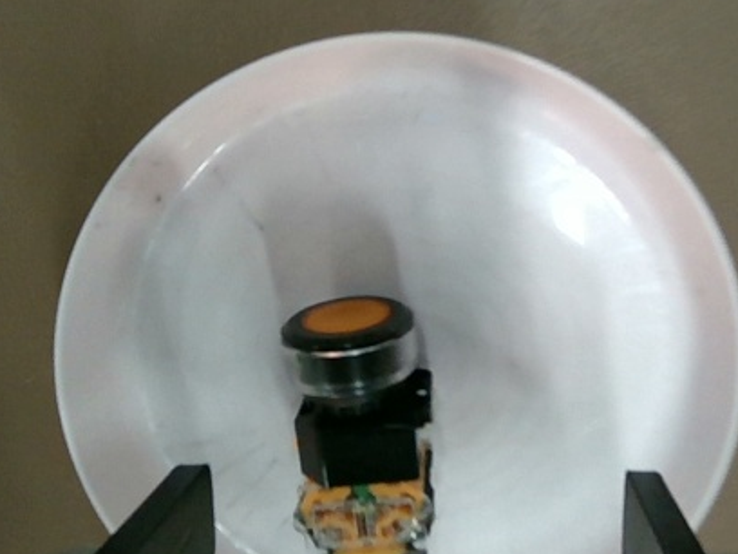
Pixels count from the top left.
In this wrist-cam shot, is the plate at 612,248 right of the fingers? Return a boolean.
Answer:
true
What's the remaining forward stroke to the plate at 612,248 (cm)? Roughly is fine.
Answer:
Estimated 3 centimeters.
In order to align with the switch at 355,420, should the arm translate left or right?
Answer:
Left!
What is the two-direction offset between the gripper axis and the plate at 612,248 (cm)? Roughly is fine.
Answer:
It's 5 centimeters right and 5 centimeters up.
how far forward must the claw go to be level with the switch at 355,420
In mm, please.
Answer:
Around 13 millimeters forward.
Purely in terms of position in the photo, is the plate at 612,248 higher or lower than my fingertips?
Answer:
In the photo, the plate at 612,248 appears higher than the fingertips.
